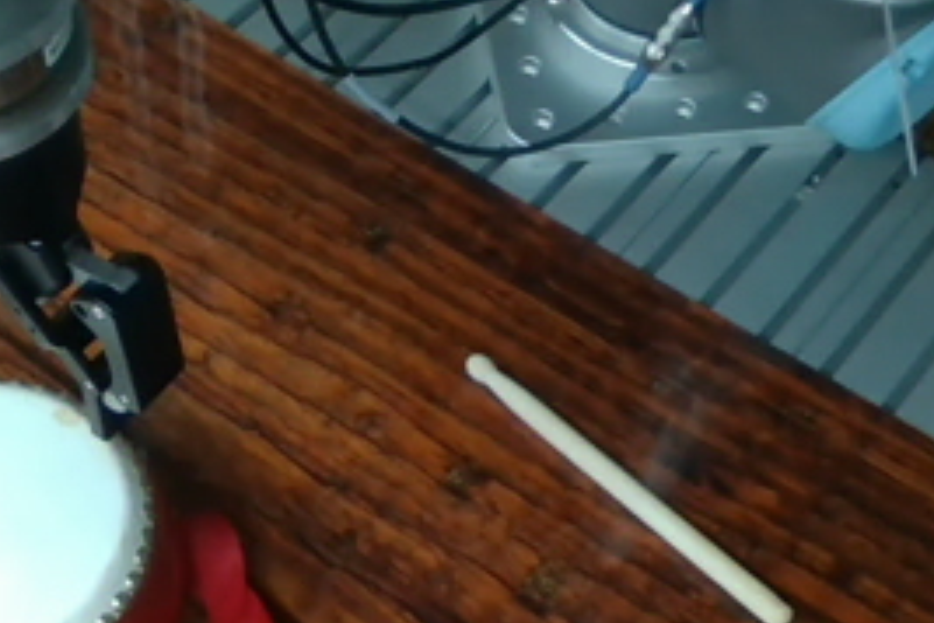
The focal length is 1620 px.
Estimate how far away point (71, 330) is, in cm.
58.2
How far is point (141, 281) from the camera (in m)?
0.549
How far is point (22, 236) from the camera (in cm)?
53.6
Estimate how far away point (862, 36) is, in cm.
85.1
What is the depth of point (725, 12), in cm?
91.2
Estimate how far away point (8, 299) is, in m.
0.572
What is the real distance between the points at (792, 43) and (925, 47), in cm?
7.0
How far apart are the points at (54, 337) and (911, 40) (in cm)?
52.0
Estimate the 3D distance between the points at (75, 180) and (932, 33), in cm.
52.3
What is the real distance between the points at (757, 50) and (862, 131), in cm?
7.6
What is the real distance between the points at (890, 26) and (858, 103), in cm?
4.5
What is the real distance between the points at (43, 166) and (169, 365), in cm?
9.5
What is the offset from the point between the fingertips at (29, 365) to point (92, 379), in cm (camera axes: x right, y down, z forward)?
3.5, 1.1, -6.3
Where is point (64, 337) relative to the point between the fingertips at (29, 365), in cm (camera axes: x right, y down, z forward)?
2.6, -0.3, -7.2
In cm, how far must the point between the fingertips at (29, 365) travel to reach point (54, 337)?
7.8
